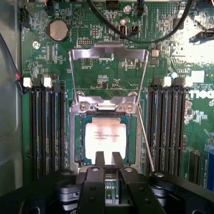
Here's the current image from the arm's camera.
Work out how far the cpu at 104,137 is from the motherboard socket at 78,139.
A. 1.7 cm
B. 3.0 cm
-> B.
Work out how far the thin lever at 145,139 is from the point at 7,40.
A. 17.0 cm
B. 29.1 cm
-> A.
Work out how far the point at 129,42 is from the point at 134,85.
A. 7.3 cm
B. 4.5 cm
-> B.
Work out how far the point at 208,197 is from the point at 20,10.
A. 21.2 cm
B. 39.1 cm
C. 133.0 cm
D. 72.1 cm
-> A.
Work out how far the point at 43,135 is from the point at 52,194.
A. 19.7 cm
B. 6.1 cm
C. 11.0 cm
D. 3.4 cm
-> C.
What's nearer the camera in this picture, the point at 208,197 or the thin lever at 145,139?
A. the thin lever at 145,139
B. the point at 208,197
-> B.
